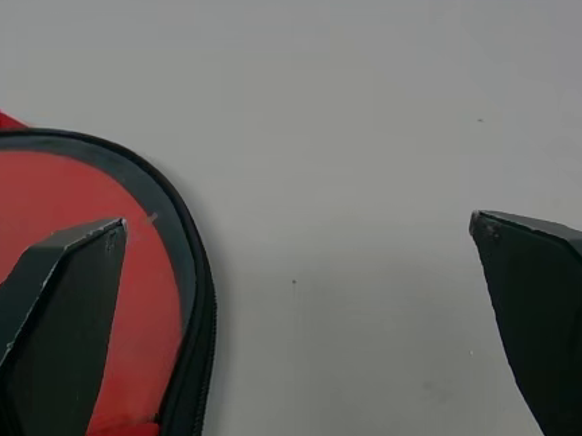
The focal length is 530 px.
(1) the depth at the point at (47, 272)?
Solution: 69 millimeters
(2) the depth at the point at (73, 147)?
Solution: 219 millimeters
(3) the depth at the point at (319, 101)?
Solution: 272 millimeters
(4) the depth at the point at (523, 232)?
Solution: 90 millimeters
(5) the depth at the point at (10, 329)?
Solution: 61 millimeters
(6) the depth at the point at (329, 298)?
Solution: 191 millimeters
